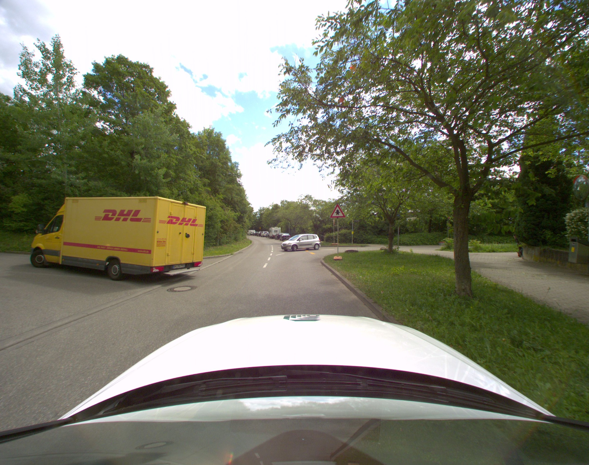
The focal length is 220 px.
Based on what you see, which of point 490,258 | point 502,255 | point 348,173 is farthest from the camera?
point 502,255

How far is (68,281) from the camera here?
6.81 meters

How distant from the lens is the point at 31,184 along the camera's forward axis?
13.2 metres

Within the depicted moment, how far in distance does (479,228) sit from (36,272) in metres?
35.2

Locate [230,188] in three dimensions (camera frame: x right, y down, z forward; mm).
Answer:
(-7333, -4594, 23921)

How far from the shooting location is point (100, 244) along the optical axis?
7.38m

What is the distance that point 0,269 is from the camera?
7.83m

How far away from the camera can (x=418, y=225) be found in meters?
10.6

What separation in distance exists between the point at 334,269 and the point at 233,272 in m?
4.05

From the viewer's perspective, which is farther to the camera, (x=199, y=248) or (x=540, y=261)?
(x=540, y=261)

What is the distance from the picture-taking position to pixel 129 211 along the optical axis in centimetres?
695

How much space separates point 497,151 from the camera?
3817 millimetres

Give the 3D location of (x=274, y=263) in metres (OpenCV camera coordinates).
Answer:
(-1.22, 1.66, 11.35)

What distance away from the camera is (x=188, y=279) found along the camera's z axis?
7632 mm

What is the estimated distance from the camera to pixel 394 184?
705 cm

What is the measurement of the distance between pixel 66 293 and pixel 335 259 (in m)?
9.52

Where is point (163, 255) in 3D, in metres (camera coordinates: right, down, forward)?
(-4.10, 0.71, 6.68)

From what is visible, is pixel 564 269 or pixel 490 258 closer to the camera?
pixel 564 269

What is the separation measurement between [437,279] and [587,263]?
5.50 meters

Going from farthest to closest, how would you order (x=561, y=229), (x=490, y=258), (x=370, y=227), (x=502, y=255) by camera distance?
(x=370, y=227) > (x=502, y=255) > (x=490, y=258) > (x=561, y=229)

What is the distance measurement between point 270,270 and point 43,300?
640 cm

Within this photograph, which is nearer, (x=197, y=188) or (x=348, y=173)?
(x=348, y=173)

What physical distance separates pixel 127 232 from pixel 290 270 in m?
5.69
